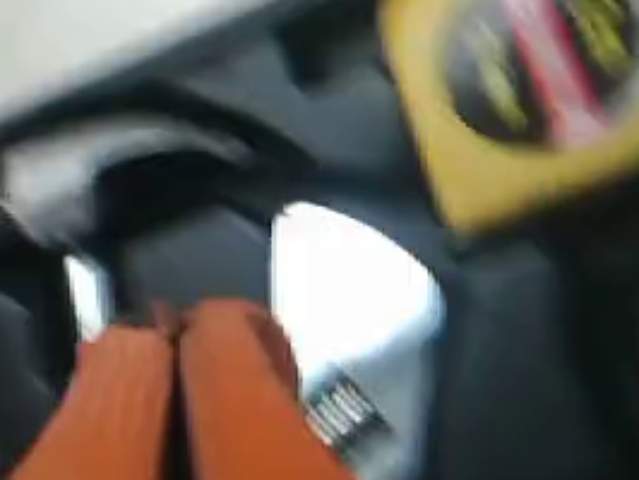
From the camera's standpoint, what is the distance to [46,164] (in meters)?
0.263

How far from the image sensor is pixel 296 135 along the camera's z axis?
0.781 ft

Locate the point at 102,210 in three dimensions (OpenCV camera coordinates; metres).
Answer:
(-0.047, -0.006, 0.256)

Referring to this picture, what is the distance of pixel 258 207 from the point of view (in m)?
0.242

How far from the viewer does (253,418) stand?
3.74 inches

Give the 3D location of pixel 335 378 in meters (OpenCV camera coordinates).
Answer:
(0.003, 0.026, 0.230)

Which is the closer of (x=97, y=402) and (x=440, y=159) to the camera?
(x=97, y=402)

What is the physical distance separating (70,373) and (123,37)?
9.0cm

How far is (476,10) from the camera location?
0.225 m

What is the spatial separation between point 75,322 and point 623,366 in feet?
0.362

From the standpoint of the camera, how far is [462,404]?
22.1 centimetres

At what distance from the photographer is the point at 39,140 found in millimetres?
264

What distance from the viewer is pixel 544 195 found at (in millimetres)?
217

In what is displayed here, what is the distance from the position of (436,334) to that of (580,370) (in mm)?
25

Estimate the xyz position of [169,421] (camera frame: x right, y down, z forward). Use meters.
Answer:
(-0.012, 0.014, 0.097)

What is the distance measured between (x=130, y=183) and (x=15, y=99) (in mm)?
67

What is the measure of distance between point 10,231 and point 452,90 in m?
0.106

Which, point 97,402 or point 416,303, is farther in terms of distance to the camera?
point 416,303

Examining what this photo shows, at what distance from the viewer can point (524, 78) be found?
0.722ft

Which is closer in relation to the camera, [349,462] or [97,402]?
[97,402]

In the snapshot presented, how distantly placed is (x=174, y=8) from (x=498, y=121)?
0.102 m
